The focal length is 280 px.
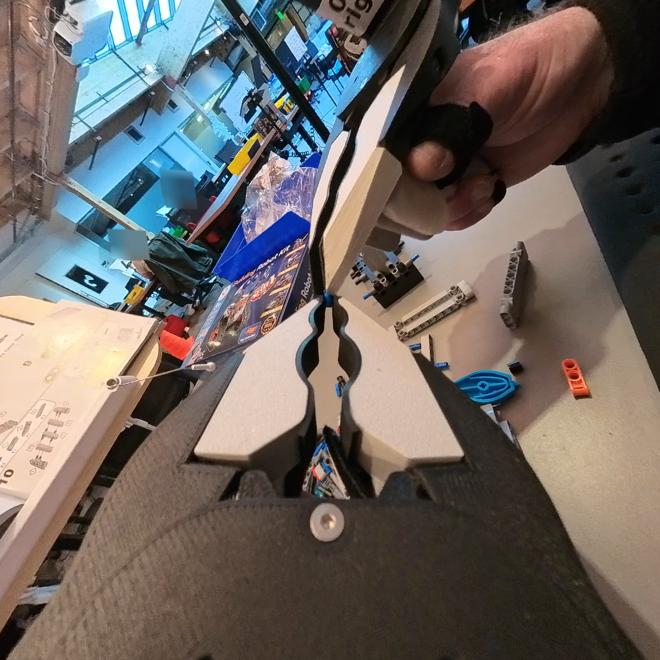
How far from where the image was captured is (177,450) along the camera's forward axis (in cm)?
6.5

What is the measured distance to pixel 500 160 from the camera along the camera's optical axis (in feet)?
0.569

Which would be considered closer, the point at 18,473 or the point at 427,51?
the point at 427,51

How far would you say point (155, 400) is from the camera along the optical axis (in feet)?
4.142

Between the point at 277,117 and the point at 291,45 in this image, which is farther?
the point at 291,45

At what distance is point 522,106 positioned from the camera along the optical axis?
140 millimetres

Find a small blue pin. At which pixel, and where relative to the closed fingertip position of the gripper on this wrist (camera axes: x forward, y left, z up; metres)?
(327,298), offset (-0.017, 0.002, 0.000)

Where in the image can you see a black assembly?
[393, 282]

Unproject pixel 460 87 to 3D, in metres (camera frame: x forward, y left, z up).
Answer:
(0.130, -0.061, 0.114)

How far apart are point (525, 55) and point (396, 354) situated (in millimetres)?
158

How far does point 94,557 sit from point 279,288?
1.300ft

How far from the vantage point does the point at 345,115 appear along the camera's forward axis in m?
0.165

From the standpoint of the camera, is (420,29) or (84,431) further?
(84,431)

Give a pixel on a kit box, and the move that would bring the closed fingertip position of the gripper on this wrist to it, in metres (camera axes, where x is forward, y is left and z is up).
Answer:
(257, 307), offset (0.295, 0.117, 0.021)

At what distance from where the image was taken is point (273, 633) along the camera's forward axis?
38 mm

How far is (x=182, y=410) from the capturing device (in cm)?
7.5

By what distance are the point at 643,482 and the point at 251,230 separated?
0.683 meters

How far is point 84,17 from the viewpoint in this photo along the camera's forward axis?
294.8 cm

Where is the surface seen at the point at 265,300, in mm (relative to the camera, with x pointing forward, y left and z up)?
(437, 102, 46)

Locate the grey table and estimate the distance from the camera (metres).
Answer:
(589,482), 0.151 metres

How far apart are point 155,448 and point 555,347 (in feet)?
0.784
